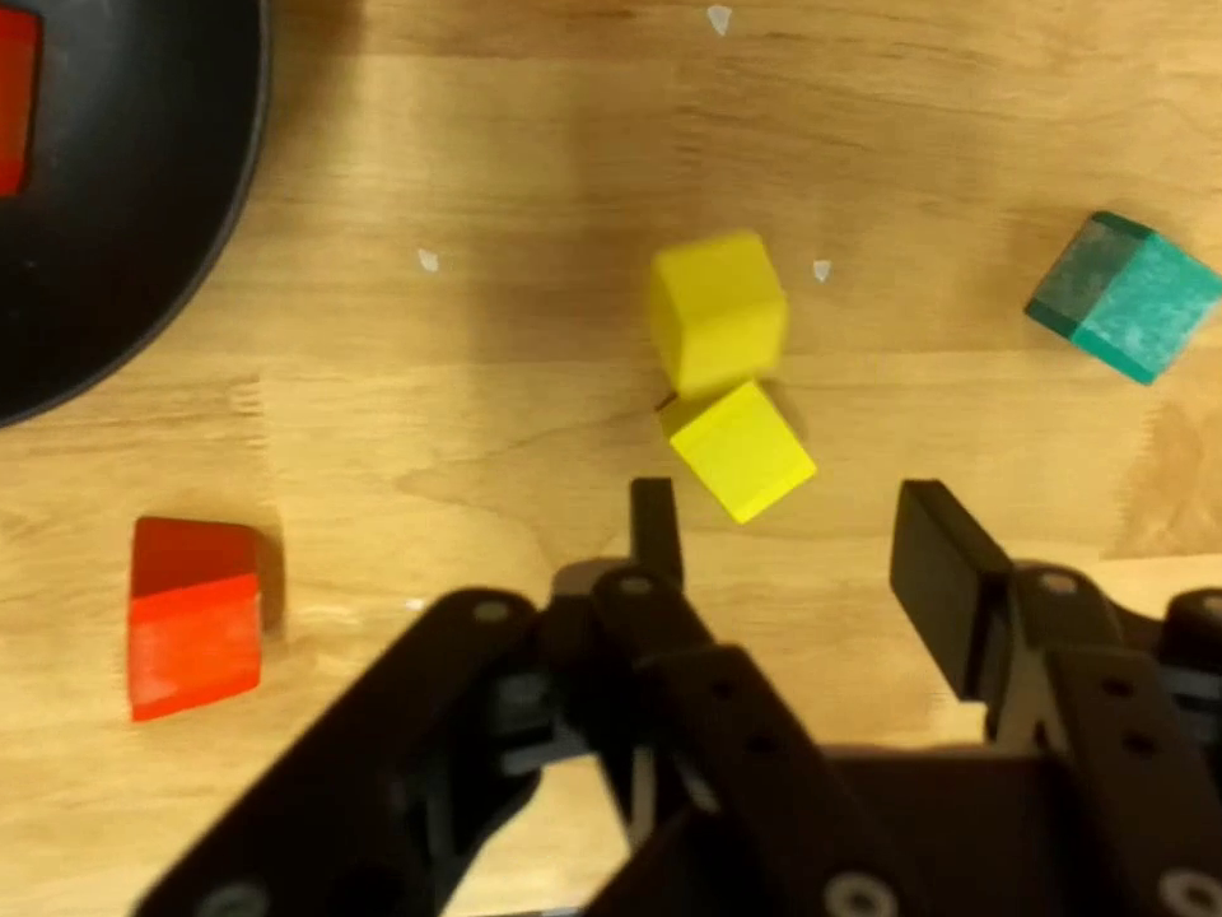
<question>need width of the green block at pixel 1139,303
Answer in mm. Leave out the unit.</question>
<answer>40</answer>
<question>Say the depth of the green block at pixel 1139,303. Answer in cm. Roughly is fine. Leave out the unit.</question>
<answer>25</answer>
